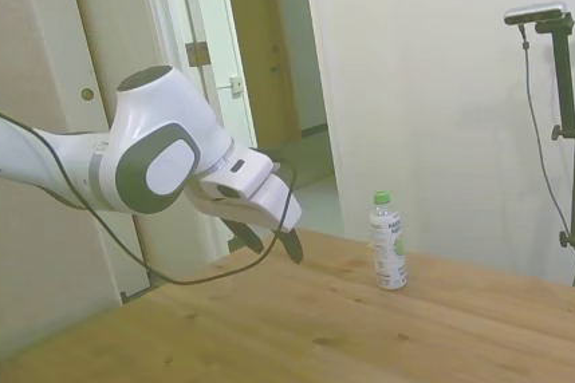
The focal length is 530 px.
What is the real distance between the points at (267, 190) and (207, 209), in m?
0.167
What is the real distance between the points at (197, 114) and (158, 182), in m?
0.102
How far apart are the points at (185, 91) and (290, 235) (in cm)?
25.8
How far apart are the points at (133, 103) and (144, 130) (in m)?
0.034
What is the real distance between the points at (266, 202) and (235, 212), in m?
0.098
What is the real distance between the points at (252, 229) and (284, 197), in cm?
17.0
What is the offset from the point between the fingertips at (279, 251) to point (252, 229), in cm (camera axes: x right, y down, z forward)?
-4.3, -3.3, 0.5
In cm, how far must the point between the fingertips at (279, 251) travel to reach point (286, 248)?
5.8
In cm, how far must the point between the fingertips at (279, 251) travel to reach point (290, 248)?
6.4
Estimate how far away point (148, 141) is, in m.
0.591
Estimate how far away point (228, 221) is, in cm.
82.0
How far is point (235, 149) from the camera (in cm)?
70.4
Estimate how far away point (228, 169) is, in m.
0.685
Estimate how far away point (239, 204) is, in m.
0.737
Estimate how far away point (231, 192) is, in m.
0.677
